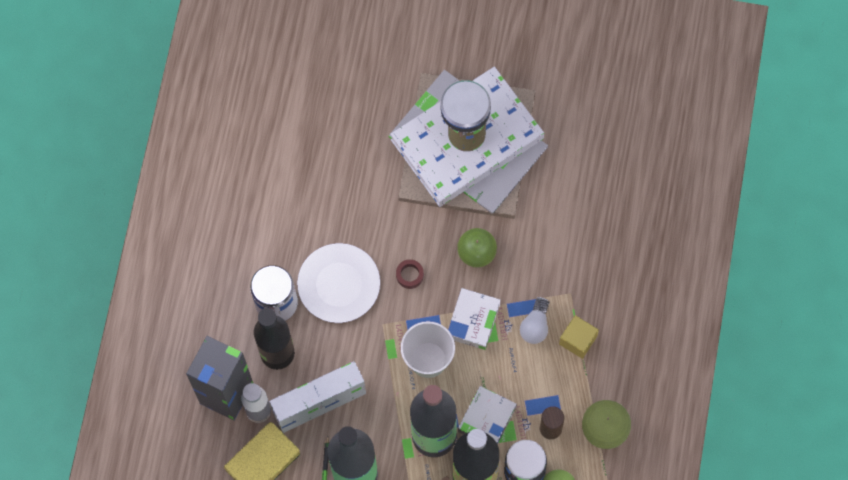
Camera distance of the block near <578, 337>?
(1) 3.86m
(2) 8.17m
(3) 0.86m
(4) 1.82m
-> (1) 3.86m
Estimate the distance from the camera to the box near <219, 377>.
(1) 5.41m
(2) 3.68m
(3) 2.50m
-> (2) 3.68m
How far does pixel <567, 292> lie from the point of view of this shot?
(1) 7.57m
(2) 14.55m
(3) 3.93m
-> (3) 3.93m
Tell me the distance between the block near <578, 337> and the box near <219, 377>.
(1) 0.63m
(2) 0.19m
(3) 0.10m
(4) 0.34m
-> (1) 0.63m
What distance separates pixel <526, 165> from the camera?
(1) 3.97m
(2) 0.40m
(3) 0.86m
(4) 1.85m
-> (1) 3.97m
Estimate the camera's range to pixel <308, 225>.
(1) 6.02m
(2) 3.98m
-> (2) 3.98m
